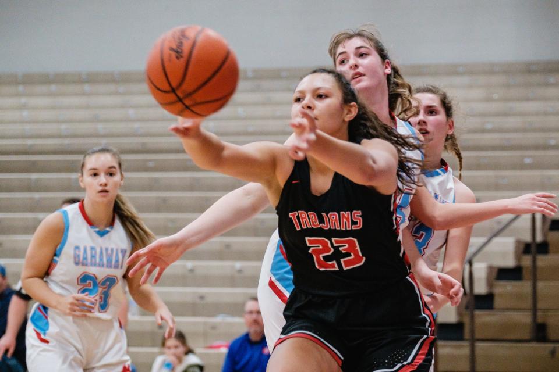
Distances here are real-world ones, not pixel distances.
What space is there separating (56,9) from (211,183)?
890 cm

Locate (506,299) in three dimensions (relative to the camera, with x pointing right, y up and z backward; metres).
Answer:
(2.21, -1.10, -13.76)

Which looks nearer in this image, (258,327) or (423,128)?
(423,128)

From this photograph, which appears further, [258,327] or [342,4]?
[342,4]

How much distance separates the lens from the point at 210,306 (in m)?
15.4

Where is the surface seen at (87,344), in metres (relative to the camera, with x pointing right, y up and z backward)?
(-1.04, -0.86, -7.64)

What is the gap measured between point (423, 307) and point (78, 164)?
1634cm

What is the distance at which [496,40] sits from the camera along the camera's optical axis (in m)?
24.5

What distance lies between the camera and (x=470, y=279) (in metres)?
11.3

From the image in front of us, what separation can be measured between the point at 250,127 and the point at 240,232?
4136mm

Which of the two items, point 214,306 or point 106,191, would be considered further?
point 214,306

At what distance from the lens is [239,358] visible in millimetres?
11279

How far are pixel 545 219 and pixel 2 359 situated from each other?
6.57 meters

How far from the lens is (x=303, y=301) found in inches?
201

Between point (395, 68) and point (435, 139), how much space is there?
45 centimetres

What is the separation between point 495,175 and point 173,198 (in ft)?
14.1

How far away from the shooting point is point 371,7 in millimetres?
25298

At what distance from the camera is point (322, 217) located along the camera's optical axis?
15.7 feet

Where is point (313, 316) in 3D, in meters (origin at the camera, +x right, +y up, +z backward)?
(0.12, -0.46, -5.00)

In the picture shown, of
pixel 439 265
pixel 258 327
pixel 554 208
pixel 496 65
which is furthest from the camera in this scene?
pixel 496 65

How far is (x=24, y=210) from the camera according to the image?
764 inches

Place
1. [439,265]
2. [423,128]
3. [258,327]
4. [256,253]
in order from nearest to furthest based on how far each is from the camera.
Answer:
[423,128] < [258,327] < [439,265] < [256,253]

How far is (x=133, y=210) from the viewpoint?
829 cm
